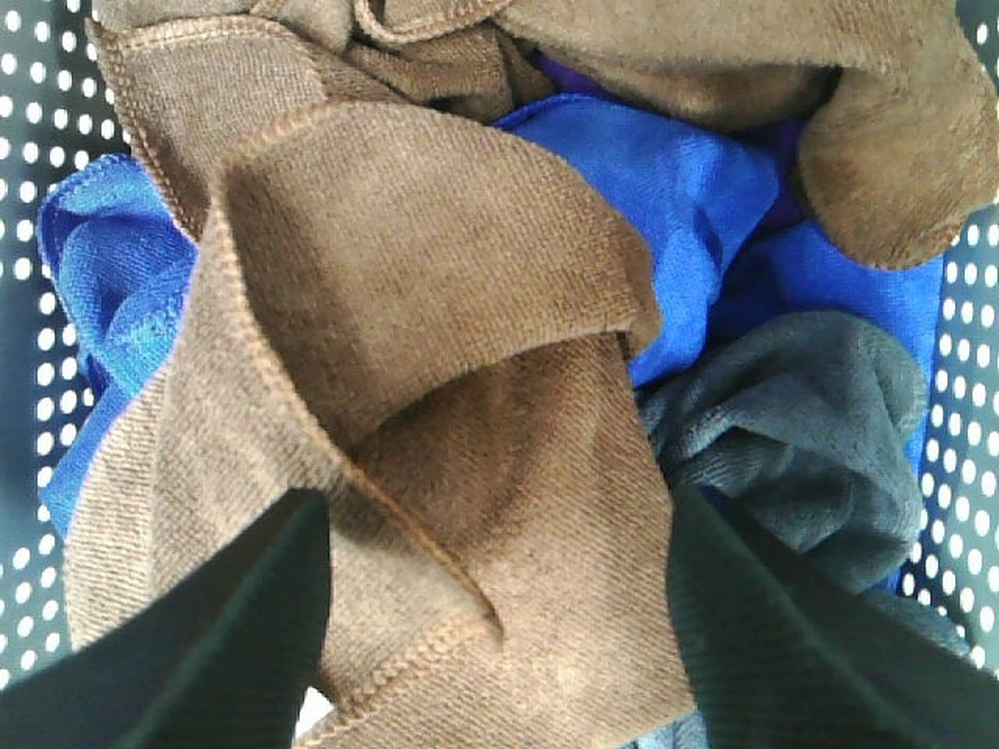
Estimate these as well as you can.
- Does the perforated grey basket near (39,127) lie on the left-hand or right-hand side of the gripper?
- left
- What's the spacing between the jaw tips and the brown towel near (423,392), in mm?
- about 34 mm
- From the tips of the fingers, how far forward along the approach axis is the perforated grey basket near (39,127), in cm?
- about 10.9 cm
